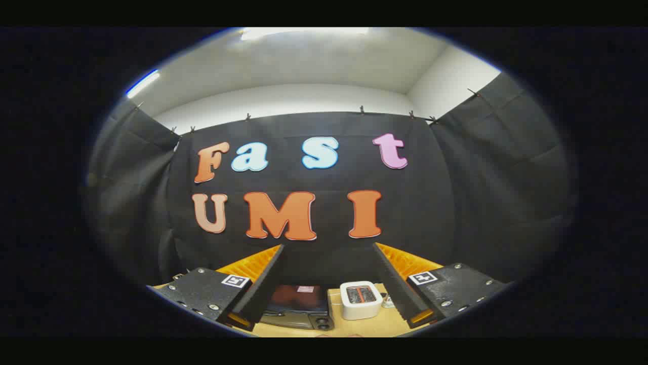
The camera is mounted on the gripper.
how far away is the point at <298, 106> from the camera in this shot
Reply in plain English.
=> The point at <298, 106> is at a depth of 5.9 feet.
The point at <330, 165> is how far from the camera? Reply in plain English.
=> Along the camera's viewing axis, the point at <330, 165> is 2.8 feet out.
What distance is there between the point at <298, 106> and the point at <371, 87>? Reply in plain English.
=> The point at <298, 106> and the point at <371, 87> sit about 4.3 feet from each other.
